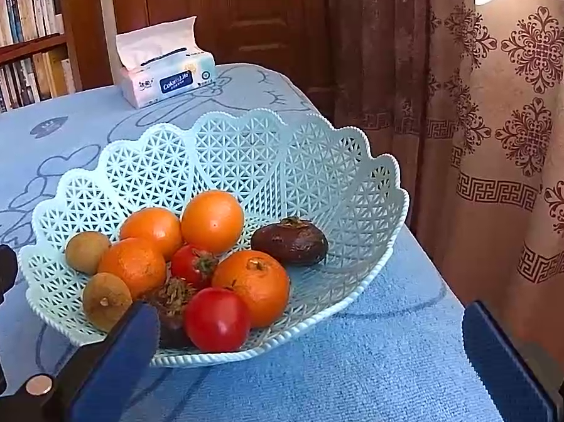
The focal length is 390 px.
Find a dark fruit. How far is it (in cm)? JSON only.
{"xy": [296, 242], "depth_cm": 19.7}
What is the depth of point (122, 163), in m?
0.26
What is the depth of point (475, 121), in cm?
64.0
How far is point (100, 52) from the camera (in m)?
1.14
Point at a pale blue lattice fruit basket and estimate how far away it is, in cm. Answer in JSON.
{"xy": [309, 168], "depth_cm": 27.0}
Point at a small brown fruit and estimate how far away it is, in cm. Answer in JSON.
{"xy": [107, 299], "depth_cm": 15.2}
